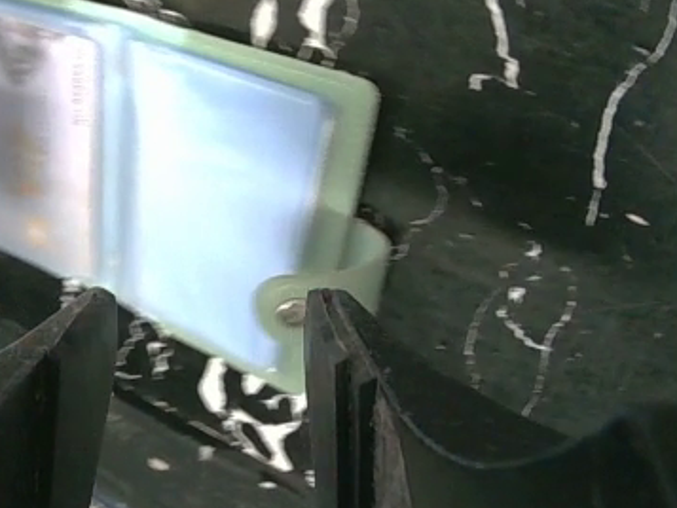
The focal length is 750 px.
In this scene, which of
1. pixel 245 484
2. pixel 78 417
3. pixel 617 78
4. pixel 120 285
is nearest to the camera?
pixel 78 417

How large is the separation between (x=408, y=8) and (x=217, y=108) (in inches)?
2.29

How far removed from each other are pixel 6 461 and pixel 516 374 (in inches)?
6.47

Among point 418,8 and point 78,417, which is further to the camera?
point 418,8

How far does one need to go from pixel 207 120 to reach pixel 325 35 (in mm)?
41

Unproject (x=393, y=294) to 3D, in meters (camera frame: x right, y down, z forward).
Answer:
(0.015, 0.012, 0.220)

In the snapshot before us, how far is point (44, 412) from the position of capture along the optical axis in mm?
89

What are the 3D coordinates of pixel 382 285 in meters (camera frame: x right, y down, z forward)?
(0.012, 0.009, 0.218)

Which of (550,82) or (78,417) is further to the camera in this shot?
(550,82)

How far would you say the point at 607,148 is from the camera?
0.590 ft

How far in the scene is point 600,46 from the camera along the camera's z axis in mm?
171

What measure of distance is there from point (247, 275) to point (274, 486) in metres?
0.094

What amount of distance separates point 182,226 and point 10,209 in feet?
0.241

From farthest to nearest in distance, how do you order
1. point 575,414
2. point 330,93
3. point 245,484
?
point 245,484, point 575,414, point 330,93

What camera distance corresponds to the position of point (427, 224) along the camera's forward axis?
20.6cm

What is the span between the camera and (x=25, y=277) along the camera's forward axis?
0.928 feet

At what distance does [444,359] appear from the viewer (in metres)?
0.223

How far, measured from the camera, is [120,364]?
281 mm

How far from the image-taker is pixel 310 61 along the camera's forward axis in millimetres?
198

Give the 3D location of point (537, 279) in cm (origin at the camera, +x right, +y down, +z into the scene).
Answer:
(5.1, 0.6, 20.1)

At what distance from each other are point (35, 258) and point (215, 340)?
0.249 ft

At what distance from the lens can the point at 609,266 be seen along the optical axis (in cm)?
19.2
